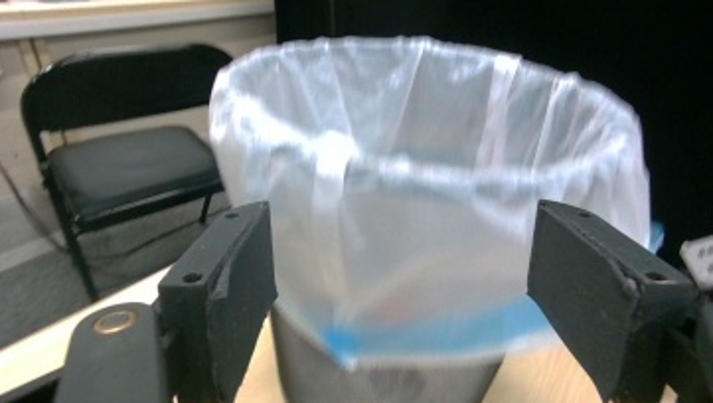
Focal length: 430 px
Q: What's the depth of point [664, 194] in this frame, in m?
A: 1.108m.
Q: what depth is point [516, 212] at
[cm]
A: 16.5cm.
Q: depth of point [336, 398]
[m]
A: 0.302m.
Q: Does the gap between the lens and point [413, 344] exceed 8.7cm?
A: Yes.
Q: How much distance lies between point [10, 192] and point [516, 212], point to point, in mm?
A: 1563mm.
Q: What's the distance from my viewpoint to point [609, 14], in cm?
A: 106.2cm.
